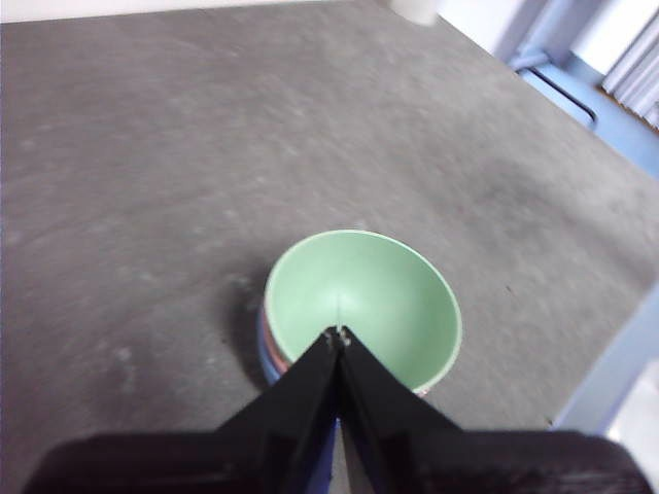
estimated 3D distance, pixel [276, 219] to pixel [228, 78] = 278 mm
camera depth of pixel [448, 97] = 850 mm
camera range to pixel [276, 219] = 541 mm
depth to pixel [195, 419] = 375 mm
pixel [195, 419] / pixel [448, 97] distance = 703 mm
pixel [372, 280] camera distance = 430 mm
